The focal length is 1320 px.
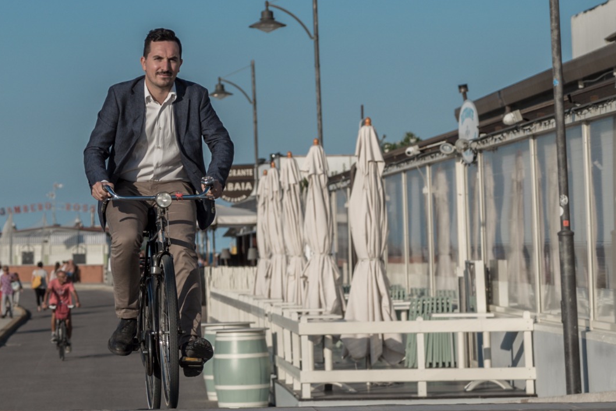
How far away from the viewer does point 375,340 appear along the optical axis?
15.4 metres

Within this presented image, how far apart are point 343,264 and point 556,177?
16875 mm

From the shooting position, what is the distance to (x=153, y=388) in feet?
25.3

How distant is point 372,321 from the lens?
15858mm

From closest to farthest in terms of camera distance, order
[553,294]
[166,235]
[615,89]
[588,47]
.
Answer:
1. [166,235]
2. [615,89]
3. [553,294]
4. [588,47]

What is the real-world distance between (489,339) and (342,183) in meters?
16.5

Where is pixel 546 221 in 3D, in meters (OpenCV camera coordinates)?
(3.23, 0.22, 17.89)

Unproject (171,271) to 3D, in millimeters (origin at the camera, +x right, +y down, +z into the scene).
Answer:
(-738, 357, 7126)

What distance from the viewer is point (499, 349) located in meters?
17.8

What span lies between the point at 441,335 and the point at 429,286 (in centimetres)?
787

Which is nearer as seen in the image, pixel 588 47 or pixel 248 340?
pixel 248 340

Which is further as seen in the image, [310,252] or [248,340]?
[310,252]

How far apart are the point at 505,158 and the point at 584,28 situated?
11.7 m

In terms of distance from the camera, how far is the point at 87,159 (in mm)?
7311

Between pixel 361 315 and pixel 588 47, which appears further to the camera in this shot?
pixel 588 47

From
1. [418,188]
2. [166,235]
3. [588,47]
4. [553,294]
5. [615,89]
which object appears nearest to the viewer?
[166,235]

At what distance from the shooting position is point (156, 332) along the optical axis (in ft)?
24.1

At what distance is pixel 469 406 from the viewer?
787 centimetres

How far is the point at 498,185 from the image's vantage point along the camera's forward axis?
1979 cm

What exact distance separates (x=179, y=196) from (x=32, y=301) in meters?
58.7

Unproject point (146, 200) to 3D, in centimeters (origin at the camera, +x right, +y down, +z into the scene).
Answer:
(-90, -3, 735)

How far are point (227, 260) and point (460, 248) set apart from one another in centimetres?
4776

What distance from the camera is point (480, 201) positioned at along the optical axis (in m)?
20.7
